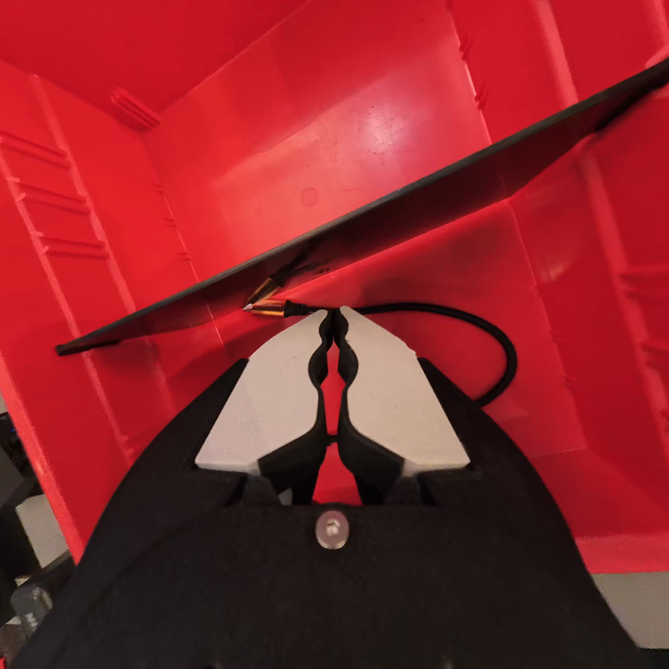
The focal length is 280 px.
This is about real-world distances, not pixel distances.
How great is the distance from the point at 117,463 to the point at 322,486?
11.7 centimetres

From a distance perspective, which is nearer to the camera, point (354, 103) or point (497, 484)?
point (497, 484)

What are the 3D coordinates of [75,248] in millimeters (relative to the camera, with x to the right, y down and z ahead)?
(-120, -39, 129)

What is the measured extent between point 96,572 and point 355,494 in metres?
0.15

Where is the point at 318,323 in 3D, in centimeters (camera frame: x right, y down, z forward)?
(-0.6, -0.5, 11.2)

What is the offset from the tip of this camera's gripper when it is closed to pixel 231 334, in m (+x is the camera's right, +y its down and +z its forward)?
(-0.068, 0.011, 0.043)

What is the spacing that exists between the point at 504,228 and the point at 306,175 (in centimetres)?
10.7

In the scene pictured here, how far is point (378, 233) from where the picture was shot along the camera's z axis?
4.06 inches

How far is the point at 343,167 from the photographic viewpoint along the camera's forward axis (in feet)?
0.50

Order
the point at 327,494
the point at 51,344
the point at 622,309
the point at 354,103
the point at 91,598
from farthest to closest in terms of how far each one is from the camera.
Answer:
the point at 327,494 → the point at 354,103 → the point at 51,344 → the point at 622,309 → the point at 91,598

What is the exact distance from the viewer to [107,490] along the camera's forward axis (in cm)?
11.2

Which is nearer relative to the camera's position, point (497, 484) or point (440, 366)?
point (497, 484)

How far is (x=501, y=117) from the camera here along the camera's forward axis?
0.12m

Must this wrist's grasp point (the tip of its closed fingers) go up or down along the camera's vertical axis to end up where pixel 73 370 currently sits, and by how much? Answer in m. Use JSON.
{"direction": "down", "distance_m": 0.025}

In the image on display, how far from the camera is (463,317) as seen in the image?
142 mm

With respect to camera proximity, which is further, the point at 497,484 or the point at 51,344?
the point at 51,344

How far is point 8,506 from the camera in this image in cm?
28.2

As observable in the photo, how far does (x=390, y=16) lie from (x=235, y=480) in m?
0.21

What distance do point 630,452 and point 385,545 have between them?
0.12 m

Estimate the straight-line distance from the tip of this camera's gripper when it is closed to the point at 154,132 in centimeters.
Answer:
16.7

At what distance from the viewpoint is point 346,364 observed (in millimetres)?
104

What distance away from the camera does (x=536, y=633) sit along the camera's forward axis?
0.04 metres

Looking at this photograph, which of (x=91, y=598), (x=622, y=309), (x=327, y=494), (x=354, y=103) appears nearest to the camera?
(x=91, y=598)

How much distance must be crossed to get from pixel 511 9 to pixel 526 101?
0.090 feet

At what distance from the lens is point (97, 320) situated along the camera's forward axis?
12.9 cm

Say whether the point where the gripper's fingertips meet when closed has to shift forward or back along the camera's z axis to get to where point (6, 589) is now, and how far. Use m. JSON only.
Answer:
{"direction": "forward", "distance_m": 0.183}

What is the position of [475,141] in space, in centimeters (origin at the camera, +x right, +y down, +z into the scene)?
(6.8, -9.3, 13.4)
